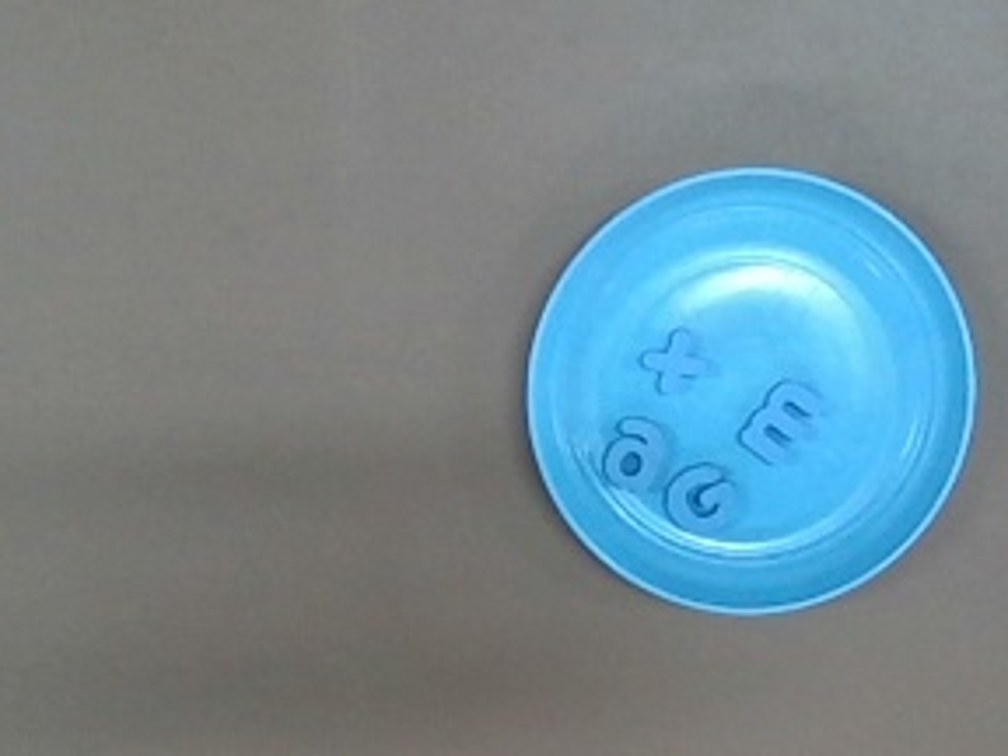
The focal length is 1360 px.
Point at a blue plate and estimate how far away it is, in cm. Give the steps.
Position in the image: (754, 365)
Edge pixels: (530, 390), (974, 390)
Apparent size = 974 − 530 = 444 px
True size ≈ 19.6 cm
Distance from the camera = focal length × true size / apparent size = 1360 × 19.6 / 444 = 60.0 cm
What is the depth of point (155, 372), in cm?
62.4
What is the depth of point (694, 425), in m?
0.62
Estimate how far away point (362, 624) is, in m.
0.65
